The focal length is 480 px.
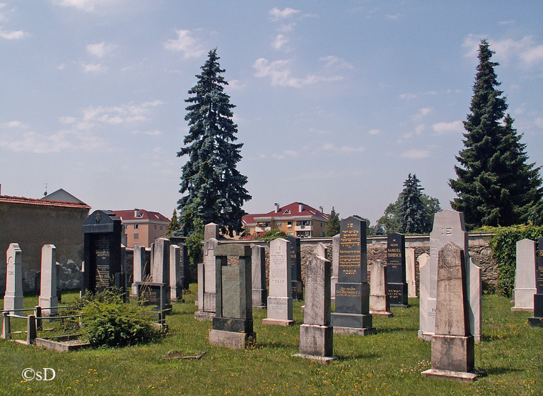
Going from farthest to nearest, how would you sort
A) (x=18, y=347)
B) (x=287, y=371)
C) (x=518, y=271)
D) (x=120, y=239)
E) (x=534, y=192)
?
1. (x=534, y=192)
2. (x=518, y=271)
3. (x=120, y=239)
4. (x=18, y=347)
5. (x=287, y=371)

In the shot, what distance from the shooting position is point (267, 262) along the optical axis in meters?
26.1

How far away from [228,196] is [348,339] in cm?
2386

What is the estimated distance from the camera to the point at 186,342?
966cm

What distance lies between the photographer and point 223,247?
31.9ft

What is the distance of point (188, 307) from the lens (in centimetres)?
1639

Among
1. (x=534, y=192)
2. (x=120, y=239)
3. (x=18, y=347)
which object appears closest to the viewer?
(x=18, y=347)

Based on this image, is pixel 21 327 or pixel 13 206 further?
pixel 13 206

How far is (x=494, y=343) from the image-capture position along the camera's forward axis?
9.06 metres

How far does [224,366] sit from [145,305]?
29.1ft

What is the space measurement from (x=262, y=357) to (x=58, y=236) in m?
18.7

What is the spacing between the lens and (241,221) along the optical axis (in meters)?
34.3

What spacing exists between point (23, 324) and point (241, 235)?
2285 cm

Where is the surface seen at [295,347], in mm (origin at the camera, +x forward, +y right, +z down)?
(9188, 458, 2850)

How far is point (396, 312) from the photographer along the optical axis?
14.6 meters

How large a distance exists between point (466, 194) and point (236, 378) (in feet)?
95.1

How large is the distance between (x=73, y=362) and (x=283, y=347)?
12.2 feet

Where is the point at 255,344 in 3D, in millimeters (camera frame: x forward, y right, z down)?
(9102, -305, 2782)

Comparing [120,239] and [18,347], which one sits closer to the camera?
[18,347]

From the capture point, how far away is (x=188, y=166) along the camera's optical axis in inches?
1345

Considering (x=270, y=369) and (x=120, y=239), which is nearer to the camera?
(x=270, y=369)

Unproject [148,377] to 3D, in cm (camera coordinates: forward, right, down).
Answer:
(705, -180, 264)

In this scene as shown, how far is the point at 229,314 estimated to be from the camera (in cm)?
938
